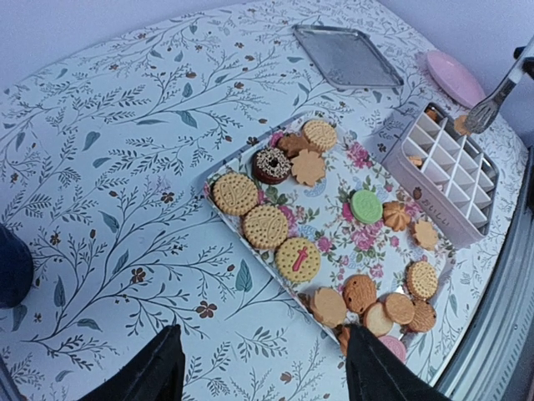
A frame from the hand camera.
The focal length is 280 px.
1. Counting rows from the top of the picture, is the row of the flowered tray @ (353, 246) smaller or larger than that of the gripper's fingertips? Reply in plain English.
The row number is smaller for the flowered tray @ (353, 246).
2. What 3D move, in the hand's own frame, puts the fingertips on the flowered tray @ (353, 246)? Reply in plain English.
The gripper should go 10.1cm right, 10.0cm down and 19.7cm forward.
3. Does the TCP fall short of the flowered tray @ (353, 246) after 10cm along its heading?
Yes
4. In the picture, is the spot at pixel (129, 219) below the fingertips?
No.
